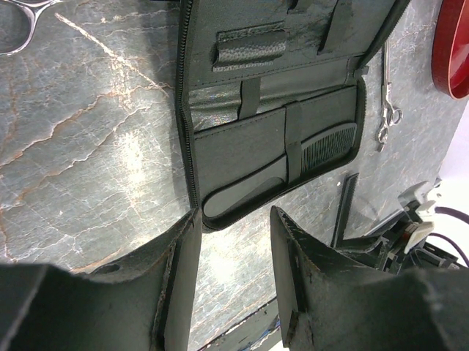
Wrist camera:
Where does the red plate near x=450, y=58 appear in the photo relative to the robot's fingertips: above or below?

Above.

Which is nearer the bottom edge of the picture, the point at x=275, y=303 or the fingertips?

The point at x=275, y=303.

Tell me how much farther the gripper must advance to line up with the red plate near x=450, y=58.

Roughly 0.290m.

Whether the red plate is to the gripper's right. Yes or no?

Yes.

